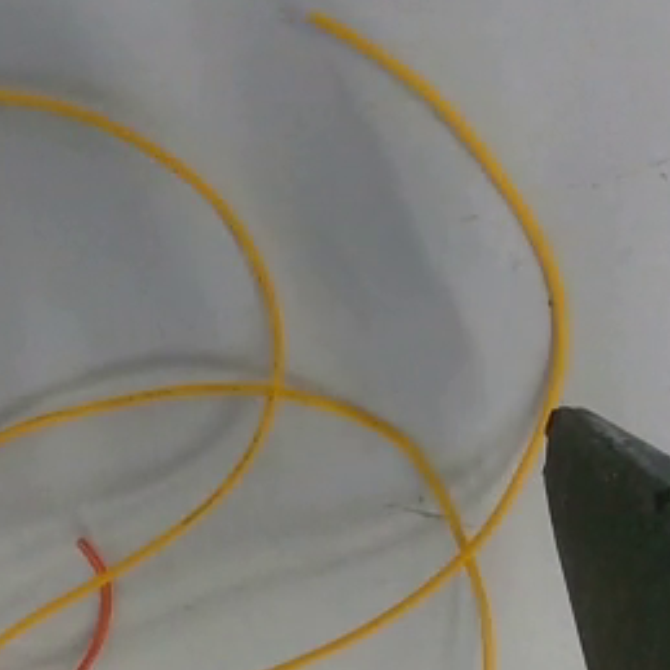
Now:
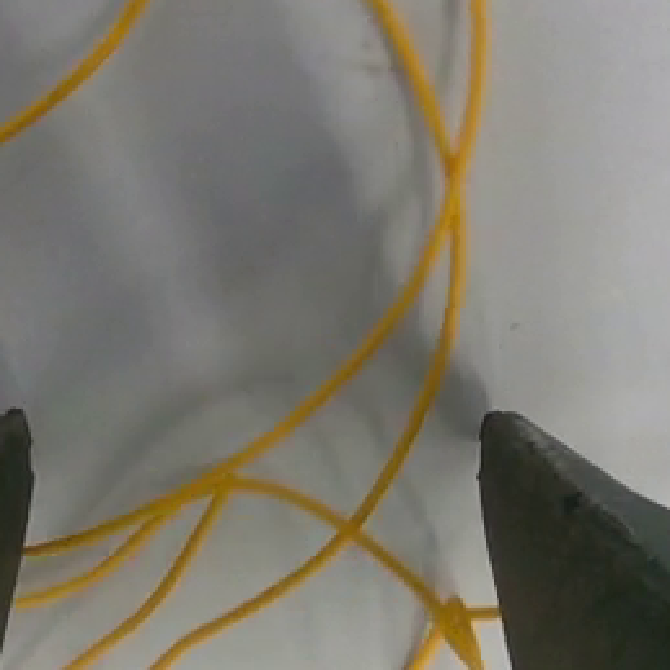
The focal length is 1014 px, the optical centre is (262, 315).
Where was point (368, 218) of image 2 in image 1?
[423, 619]
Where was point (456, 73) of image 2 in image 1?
[484, 521]
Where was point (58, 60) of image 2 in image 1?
[199, 505]
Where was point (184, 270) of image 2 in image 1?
[287, 649]
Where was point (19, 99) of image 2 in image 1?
[172, 529]
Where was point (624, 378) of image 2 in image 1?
out of view
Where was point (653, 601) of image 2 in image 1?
on the gripper
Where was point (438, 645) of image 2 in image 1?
out of view
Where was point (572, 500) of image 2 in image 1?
on the gripper
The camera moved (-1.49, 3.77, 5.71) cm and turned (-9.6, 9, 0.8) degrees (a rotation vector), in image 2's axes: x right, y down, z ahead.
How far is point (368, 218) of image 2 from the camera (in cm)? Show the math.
Match in image 1: (423, 619)
Lens distortion: small
Without the rotation = (423, 619) rotated by (9.6, -9, -0.8) degrees = (262, 437)
Shift in y = 437 − 218 = 219 px
Pixels from centre = 437 − 315 = 122 px
Depth = (focal length × move down − pixels from centre × move ahead) / shift = (1014 × 3.77 − 122 × 5.71) / 219 = (3822.78 − 696.62) / 219 = 3126.16 / 219 = 14.3 cm
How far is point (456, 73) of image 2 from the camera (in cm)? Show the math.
Match in image 1: (484, 521)
Lens distortion: small
Without the rotation = (484, 521) rotated by (9.6, -9, -0.8) degrees = (320, 344)
Shift in y = 344 − 73 = 271 px
Pixels from centre = 344 − 315 = 29 px
Depth = (focal length × move down − pixels from centre × move ahead) / shift = (1014 × 3.77 − 29 × 5.71) / 271 = (3822.78 − 165.59) / 271 = 3657.19 / 271 = 13.5 cm
